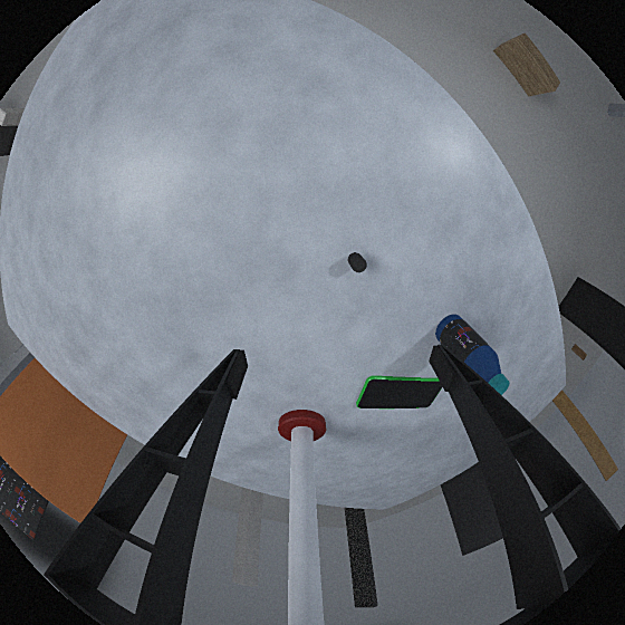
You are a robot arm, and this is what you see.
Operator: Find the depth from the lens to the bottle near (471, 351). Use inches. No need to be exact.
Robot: 10 inches.
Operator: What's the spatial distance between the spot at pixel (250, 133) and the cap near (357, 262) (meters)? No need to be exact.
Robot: Looks like 0.19 meters.
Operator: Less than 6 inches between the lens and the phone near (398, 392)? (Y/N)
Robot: N
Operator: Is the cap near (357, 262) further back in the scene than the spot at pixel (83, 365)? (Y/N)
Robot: N
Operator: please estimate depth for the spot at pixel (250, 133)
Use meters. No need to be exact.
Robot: Maybe 0.20 meters.
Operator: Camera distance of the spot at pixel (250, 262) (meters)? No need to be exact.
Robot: It's roughly 0.27 meters from the lens.
